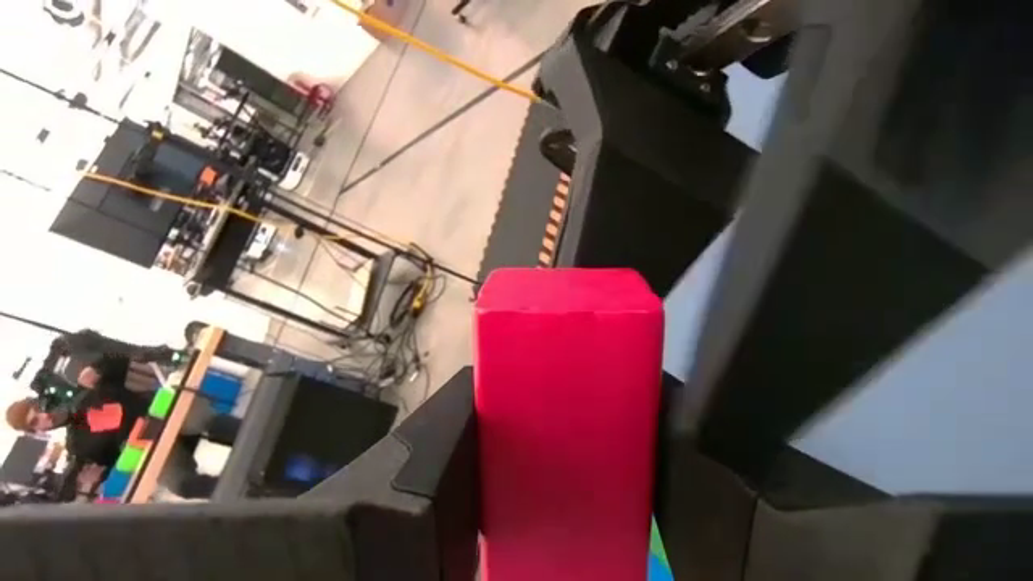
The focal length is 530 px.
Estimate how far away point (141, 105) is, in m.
4.215
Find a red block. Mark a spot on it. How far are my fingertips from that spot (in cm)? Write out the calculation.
Where the fingertips would meet: at (569, 387), depth ≈ 11.0 cm
Red block: at (568, 321), depth ≈ 7.9 cm
Ahead = object depth - fingertip depth = 7.9 - 11.0 = -3.1 cm
Right of the fingertips ≈ -0.3 cm
Down from the fingertips ≈ -1.5 cm
Straight-line distance = √(ahead² + right² + down²) = √((-3.1)² + (-0.3)² + (-1.5)²) = 3.5 cm
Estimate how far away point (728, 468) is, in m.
0.066
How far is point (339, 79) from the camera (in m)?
5.374
